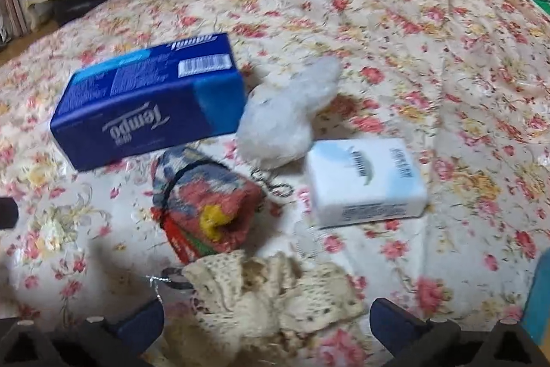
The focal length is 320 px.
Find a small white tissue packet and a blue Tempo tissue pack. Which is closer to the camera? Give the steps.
Small white tissue packet: pixel (365, 184), depth ≈ 18.4 cm
Blue Tempo tissue pack: pixel (145, 107), depth ≈ 21.1 cm
Comparison: 18.4 < 21.1
Closer to the camera: small white tissue packet
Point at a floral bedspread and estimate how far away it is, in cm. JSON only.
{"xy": [455, 68], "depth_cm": 33.8}
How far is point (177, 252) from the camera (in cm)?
18.1
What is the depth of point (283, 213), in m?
0.210
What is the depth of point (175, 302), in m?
0.180
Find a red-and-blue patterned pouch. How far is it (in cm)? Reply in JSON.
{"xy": [206, 206], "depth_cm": 16.1}
